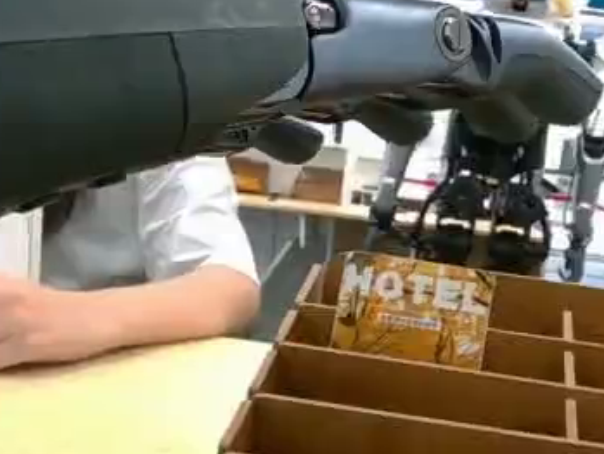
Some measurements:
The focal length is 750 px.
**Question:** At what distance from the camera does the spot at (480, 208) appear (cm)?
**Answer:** Roughly 216.0cm.

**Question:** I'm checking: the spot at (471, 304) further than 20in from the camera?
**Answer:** No.

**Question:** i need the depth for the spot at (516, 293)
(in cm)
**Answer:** About 27.4cm from the camera.

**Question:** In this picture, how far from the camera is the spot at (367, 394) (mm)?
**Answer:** Its depth is about 242mm.

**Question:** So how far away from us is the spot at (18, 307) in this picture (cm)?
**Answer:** It's roughly 57.3cm from the lens.

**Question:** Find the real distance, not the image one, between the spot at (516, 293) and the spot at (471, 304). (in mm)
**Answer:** Approximately 28mm.

